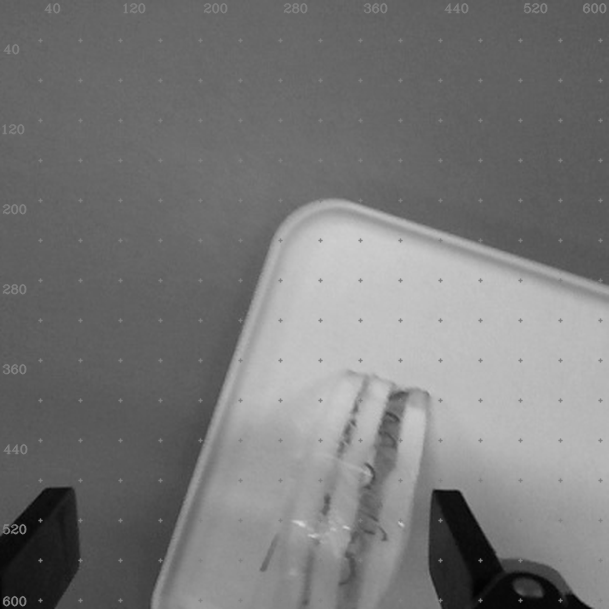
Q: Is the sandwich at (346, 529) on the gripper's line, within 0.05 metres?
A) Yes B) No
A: B
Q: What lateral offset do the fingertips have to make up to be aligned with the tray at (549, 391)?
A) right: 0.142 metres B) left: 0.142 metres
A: A
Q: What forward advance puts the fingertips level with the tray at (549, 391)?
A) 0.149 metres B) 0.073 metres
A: A
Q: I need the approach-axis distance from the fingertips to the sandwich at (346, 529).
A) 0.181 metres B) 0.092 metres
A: B
